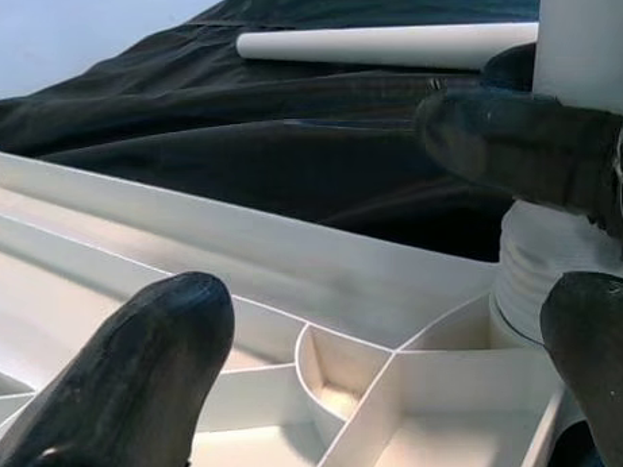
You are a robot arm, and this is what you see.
how about the spot at pixel [96, 190], is it farther than 0.75m from the camera no
Estimate how far from the lens the spot at pixel [173, 307] is. Answer in m. Just the number. 0.082
Please verify whether the lens is less than 0.12m from the spot at pixel [447, 277]. no
Depth of the spot at pixel [538, 99] from the viewer (m)? Just the number. 0.123
I'm wondering how far the spot at pixel [337, 381] is from the spot at pixel [406, 262]. Answer in m. Just the number. 0.053
Estimate depth: the spot at pixel [406, 262]. Answer in m. Just the number. 0.214
